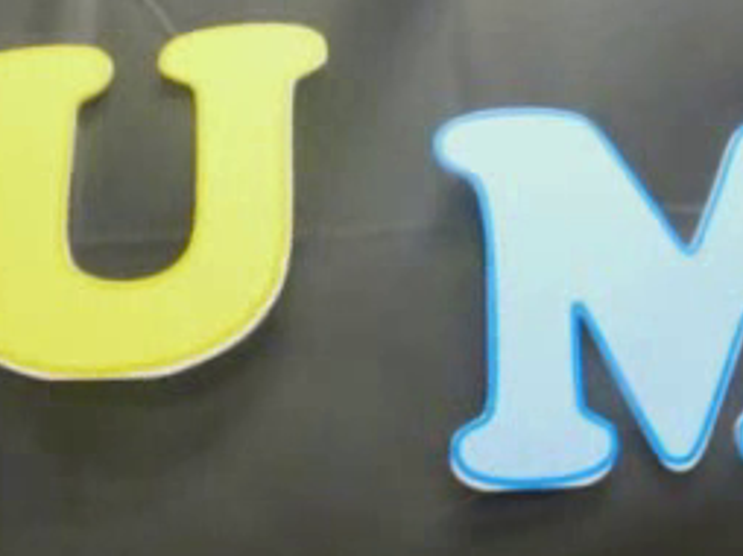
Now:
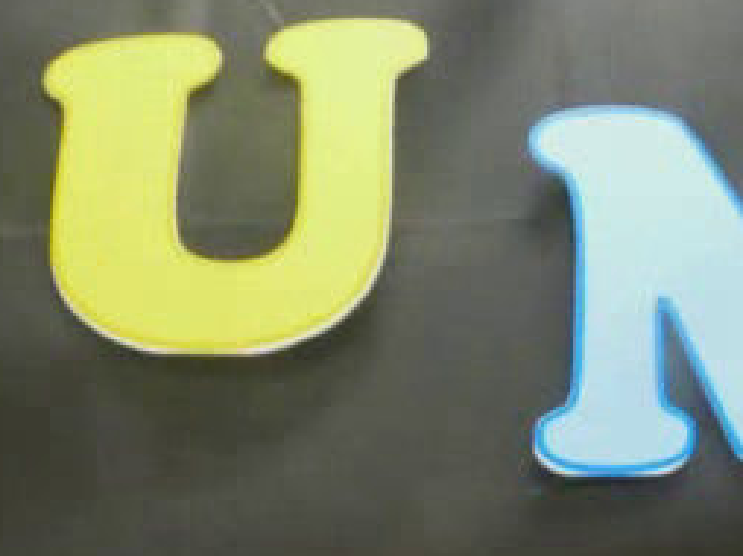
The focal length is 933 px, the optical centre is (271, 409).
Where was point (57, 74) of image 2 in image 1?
out of view
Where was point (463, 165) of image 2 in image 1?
[366, 172]
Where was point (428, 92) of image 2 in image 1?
[328, 98]
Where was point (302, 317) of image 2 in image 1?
[203, 335]
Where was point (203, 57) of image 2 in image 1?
[93, 67]
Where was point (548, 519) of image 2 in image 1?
[467, 536]
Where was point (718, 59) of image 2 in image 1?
[625, 58]
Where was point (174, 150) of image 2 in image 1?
[64, 165]
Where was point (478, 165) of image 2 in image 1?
[382, 172]
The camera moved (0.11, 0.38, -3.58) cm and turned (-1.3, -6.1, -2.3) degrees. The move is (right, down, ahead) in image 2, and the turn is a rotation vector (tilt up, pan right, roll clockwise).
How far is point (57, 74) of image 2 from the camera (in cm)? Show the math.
In image 1: out of view, so can't triangulate
Depth by eye ≈ 85.9 cm
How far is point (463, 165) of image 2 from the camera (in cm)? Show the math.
In image 1: (366, 172)
Lens distortion: too large to triangulate
Depth by eye ≈ 79.6 cm
